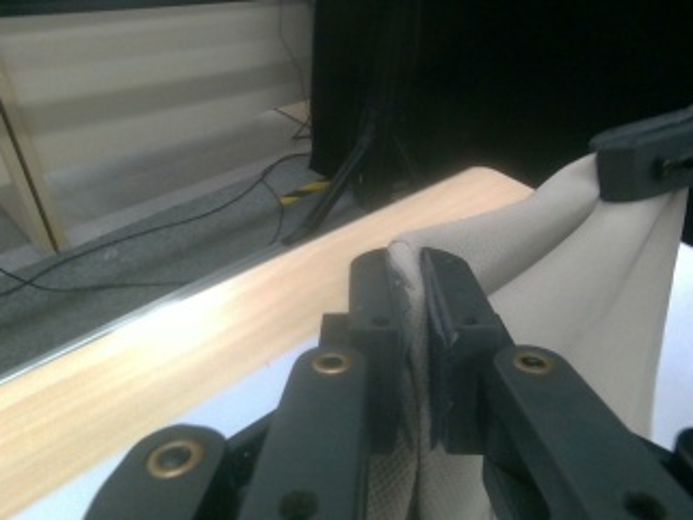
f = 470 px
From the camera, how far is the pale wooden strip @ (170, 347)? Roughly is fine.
13 inches
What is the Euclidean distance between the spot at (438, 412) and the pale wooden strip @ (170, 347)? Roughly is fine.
11 inches
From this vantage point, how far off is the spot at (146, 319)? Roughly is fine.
14 inches
